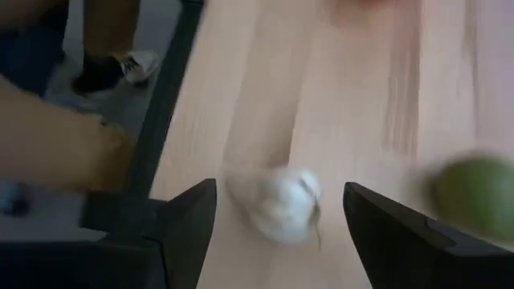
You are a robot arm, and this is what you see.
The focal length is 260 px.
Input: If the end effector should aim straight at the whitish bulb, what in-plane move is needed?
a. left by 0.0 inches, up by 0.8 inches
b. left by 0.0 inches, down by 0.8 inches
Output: b
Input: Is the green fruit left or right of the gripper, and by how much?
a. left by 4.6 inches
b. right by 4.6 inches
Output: b
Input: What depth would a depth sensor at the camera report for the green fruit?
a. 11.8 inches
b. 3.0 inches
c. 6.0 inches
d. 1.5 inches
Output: c
